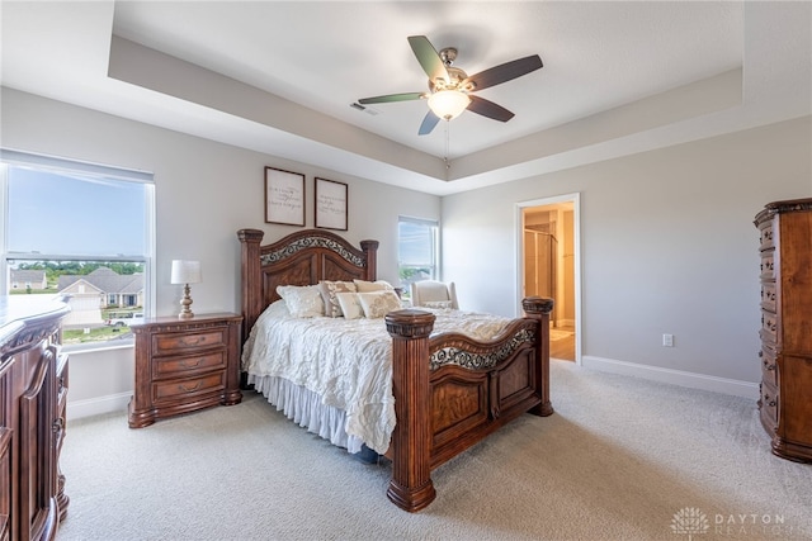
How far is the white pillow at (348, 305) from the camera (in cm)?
327.5
